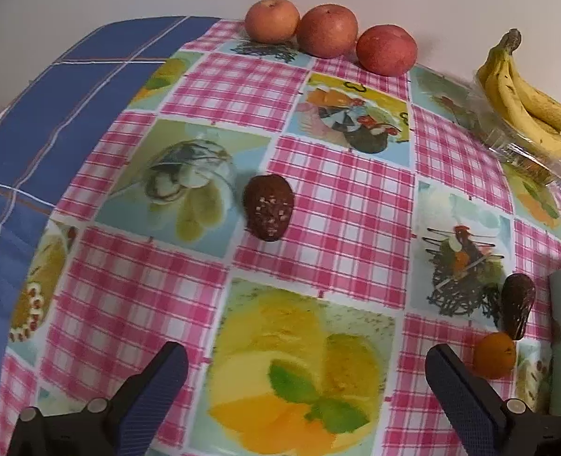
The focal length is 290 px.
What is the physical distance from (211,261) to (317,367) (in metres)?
0.10

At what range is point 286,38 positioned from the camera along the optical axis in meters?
0.32

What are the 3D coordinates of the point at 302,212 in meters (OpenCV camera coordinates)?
(0.016, -0.011, 0.209)

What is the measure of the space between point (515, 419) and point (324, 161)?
0.710 feet

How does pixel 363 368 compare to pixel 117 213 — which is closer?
pixel 363 368

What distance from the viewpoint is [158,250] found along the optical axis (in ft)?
0.61

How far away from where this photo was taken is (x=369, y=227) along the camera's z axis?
208 mm

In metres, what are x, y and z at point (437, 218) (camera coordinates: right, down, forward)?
(0.131, -0.011, 0.217)

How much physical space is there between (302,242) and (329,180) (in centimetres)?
5.9

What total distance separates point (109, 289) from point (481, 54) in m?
0.54

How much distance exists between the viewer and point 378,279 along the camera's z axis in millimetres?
189

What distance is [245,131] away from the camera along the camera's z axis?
0.788 feet

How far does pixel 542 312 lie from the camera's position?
0.604ft

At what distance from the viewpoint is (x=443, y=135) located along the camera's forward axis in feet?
0.88

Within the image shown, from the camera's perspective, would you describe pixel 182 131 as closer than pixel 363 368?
No

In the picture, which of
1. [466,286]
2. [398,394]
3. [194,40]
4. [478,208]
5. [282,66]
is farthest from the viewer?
[194,40]

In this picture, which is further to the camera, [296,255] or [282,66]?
[282,66]

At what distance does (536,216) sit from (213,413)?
0.36m

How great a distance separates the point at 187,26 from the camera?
35.4cm

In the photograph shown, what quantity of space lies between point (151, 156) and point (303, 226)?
0.14 m

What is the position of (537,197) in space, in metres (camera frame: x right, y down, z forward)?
(0.314, -0.050, 0.249)

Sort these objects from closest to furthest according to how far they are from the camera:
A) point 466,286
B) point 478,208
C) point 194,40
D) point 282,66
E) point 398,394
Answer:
point 398,394 → point 466,286 → point 478,208 → point 282,66 → point 194,40

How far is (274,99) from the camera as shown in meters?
0.26
